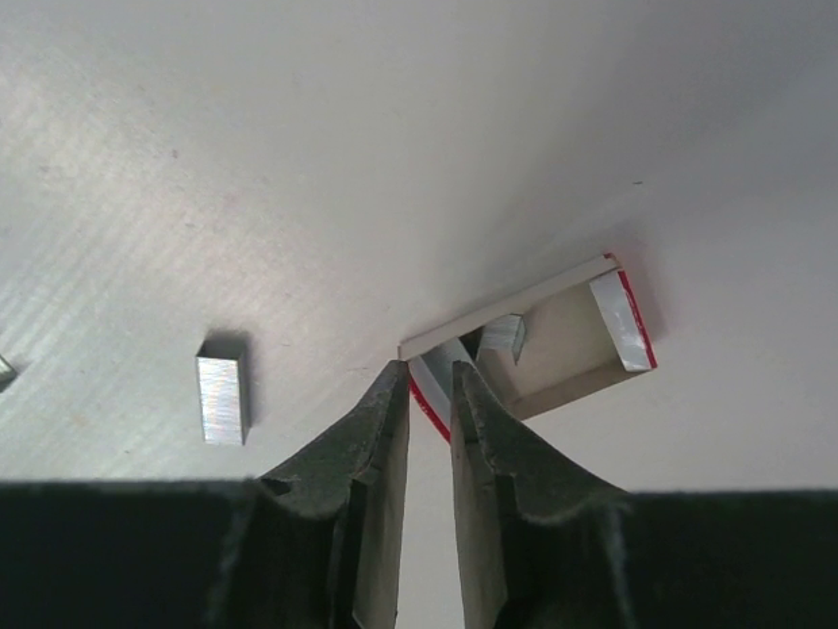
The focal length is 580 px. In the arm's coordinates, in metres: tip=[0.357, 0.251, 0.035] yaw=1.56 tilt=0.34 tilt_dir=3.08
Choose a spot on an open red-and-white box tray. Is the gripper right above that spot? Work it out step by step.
Open red-and-white box tray: pixel (561, 352)
Spot straight below the gripper: (426, 321)
Offset right in the image ≈ 0.040 m
Offset up in the image ≈ -0.012 m
Image right, in the arm's axes = (cos(yaw), sin(yaw)) = (cos(1.56), sin(1.56)) = (0.011, 1.000)
Image up, in the arm's axes = (-sin(yaw), cos(yaw)) = (-1.000, 0.011)
Move = offset right × image right + offset up × image up = 0.040 × (0.011, 1.000) + (-0.012) × (-1.000, 0.011) = (0.012, 0.040) m
New position = tip + move = (0.357, 0.251) + (0.012, 0.040) = (0.369, 0.291) m
Length of the move = √(0.012² + 0.040²) = 0.042 m
Lined up (within 0.02 m)? 0.042 ≥ 0.02, so no
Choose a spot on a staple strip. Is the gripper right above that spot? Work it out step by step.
Staple strip: pixel (504, 334)
Spot straight below the gripper: (426, 321)
Offset right in the image ≈ 0.022 m
Offset up in the image ≈ -0.005 m
Image right, in the arm's axes = (cos(yaw), sin(yaw)) = (cos(1.56), sin(1.56)) = (0.011, 1.000)
Image up, in the arm's axes = (-sin(yaw), cos(yaw)) = (-1.000, 0.011)
Move = offset right × image right + offset up × image up = 0.022 × (0.011, 1.000) + (-0.005) × (-1.000, 0.011) = (0.005, 0.022) m
New position = tip + move = (0.357, 0.251) + (0.005, 0.022) = (0.362, 0.273) m
Length of the move = √(0.005² + 0.022²) = 0.023 m
Lined up (within 0.02 m)? 0.023 ≥ 0.02, so no
